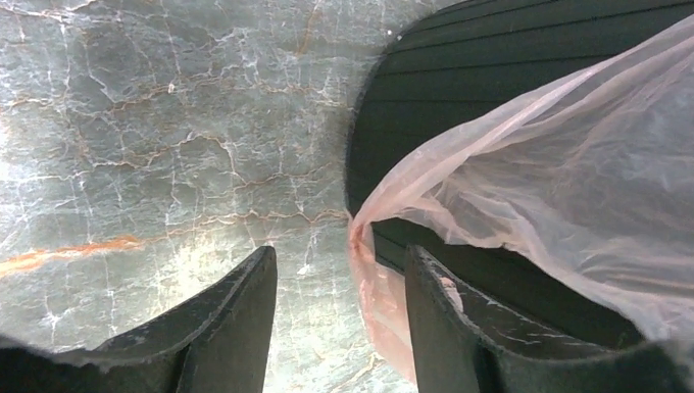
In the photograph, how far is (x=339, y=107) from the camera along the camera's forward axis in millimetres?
221

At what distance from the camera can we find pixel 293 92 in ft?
0.67

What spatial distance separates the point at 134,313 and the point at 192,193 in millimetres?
55

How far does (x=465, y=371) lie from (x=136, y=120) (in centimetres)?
15.2

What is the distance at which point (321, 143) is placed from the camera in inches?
8.60

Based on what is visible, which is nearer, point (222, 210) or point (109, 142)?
point (109, 142)

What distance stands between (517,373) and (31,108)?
0.559ft

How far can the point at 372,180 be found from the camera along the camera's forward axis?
20.3cm

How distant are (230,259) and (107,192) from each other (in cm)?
5.9

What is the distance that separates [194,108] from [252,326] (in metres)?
0.11

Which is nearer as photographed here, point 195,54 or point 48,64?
point 48,64

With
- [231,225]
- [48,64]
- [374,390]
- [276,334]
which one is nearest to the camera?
[48,64]

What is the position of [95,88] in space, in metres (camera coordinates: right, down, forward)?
(-0.092, -0.040, 0.160)

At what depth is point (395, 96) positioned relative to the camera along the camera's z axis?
0.20m

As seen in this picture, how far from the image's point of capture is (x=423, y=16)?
241 millimetres

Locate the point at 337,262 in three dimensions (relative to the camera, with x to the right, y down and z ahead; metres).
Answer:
(-0.005, 0.036, 0.236)

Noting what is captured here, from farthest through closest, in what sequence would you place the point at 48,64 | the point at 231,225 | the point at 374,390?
the point at 374,390 → the point at 231,225 → the point at 48,64

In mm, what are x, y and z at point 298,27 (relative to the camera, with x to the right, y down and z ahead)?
(-22, -77, 201)

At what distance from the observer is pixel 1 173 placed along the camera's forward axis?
0.15 metres

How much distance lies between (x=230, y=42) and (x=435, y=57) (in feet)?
0.29

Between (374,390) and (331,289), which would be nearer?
(331,289)

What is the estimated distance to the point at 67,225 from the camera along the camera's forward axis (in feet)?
0.53

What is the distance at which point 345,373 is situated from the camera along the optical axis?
0.25 meters
